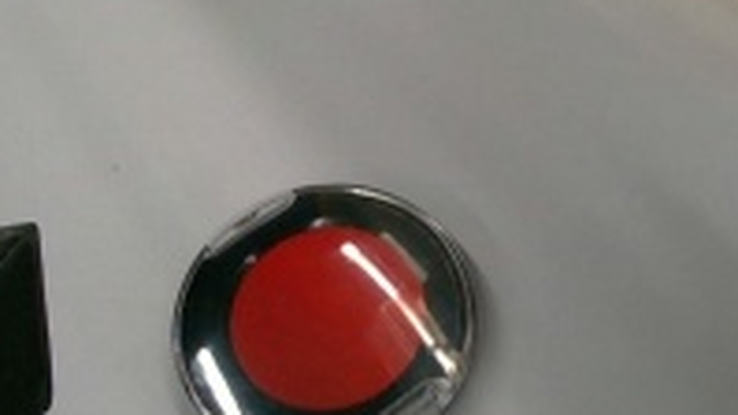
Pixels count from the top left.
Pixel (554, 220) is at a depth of 18.1 cm.
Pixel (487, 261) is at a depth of 17.8 cm.
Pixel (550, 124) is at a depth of 19.6 cm.
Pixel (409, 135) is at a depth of 19.8 cm.
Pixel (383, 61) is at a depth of 21.2 cm.
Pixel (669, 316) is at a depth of 16.7 cm.
